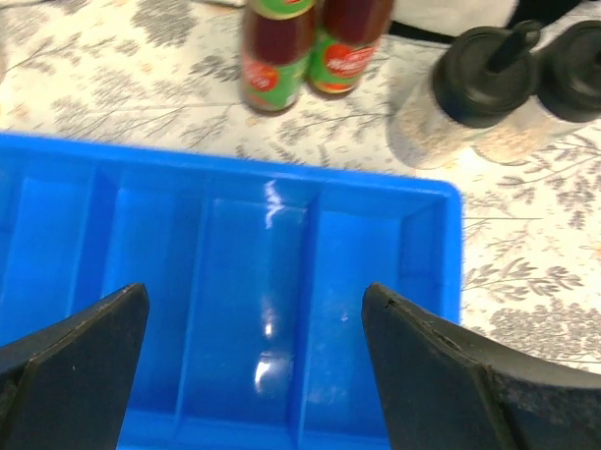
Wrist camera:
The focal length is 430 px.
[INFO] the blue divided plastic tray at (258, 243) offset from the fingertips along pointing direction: 5.7 inches
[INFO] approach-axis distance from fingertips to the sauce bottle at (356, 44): 8.5 inches
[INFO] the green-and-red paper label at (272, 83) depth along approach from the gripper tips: 8.4 inches
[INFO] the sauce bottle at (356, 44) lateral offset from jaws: Right 2.8 inches
